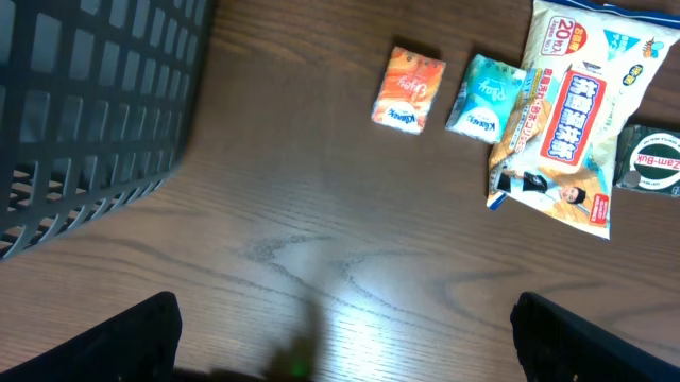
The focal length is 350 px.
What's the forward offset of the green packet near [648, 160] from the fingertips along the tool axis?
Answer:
24.7cm
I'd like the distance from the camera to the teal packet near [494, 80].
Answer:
32.6cm
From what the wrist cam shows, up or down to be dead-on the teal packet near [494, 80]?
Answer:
up
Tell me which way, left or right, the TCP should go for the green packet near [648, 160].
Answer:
right
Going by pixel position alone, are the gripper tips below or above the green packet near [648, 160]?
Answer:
below
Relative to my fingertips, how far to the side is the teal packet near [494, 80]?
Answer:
right: 14.4cm
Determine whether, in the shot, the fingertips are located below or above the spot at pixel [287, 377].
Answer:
above
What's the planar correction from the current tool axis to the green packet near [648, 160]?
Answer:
right: 30.2cm / down: 4.9cm
